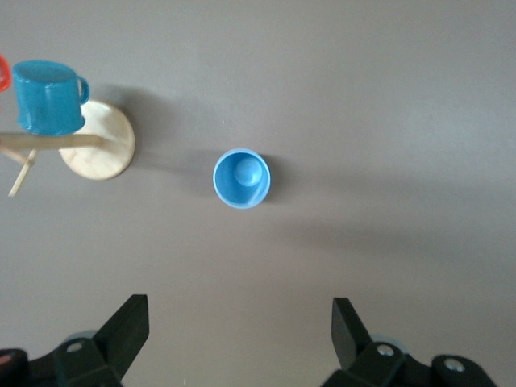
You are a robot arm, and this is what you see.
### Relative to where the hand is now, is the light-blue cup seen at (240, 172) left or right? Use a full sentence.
Relative to the gripper, the light-blue cup seen at (240, 172) is on the left.

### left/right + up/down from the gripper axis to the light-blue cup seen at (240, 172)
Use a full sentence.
Aligning the claw with the light-blue cup seen at (240, 172) in gripper coordinates takes 2.4 centimetres left and 7.0 centimetres up.

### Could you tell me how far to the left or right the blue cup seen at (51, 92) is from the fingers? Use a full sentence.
Relative to the jaws, the side-to-side position of the blue cup seen at (51, 92) is 23.5 centimetres left.

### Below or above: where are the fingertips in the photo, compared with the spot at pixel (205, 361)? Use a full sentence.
In the photo, the fingertips are above the spot at pixel (205, 361).

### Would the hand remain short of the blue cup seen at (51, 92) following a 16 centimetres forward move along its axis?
Yes

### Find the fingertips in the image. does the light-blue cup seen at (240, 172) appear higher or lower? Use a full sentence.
In the image, the light-blue cup seen at (240, 172) appears higher than the fingertips.

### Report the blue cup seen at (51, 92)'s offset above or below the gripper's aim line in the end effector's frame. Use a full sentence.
On the wrist cam picture, the blue cup seen at (51, 92) is away from where the fingers aim, vertically, by 16.7 centimetres up.

